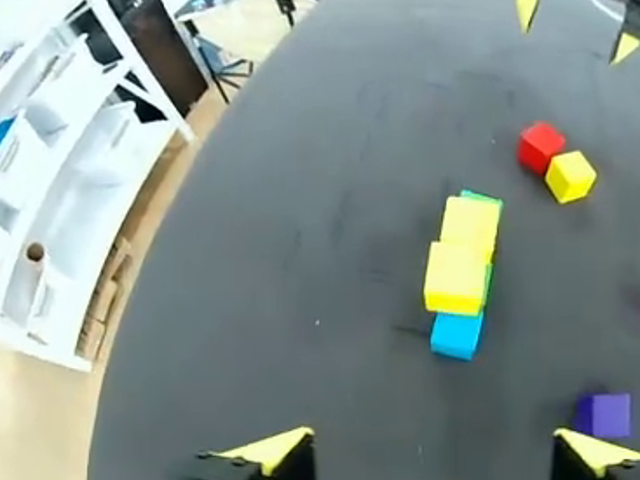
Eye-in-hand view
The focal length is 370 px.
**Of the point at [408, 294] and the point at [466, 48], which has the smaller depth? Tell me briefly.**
The point at [408, 294] is closest.

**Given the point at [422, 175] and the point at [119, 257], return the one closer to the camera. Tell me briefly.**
It looks like the point at [422, 175] is nearer.

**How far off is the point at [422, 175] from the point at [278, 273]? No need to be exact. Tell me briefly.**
15 cm

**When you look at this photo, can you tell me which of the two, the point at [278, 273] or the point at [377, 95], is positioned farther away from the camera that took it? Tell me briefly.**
The point at [377, 95] sits farther back.

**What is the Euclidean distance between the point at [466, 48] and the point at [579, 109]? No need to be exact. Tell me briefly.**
It comes to 17 cm.

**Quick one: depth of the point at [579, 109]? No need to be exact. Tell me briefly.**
Somewhere near 31 cm.

